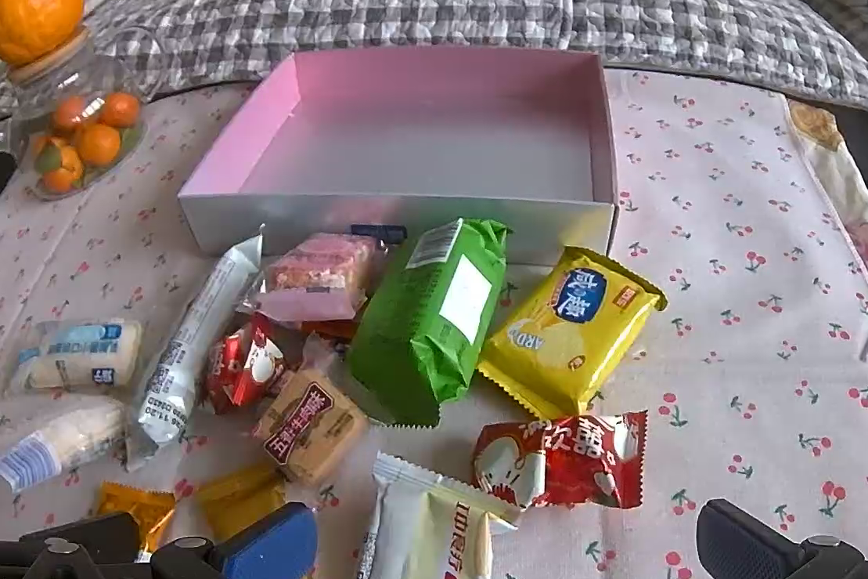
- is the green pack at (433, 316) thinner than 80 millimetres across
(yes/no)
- yes
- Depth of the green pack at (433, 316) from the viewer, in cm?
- 23.1 centimetres
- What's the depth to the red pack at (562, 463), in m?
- 0.222 metres
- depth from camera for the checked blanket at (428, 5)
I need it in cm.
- 42.6 centimetres
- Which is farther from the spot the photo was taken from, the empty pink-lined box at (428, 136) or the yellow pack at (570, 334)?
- the empty pink-lined box
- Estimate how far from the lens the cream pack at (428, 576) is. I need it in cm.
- 20.1 centimetres
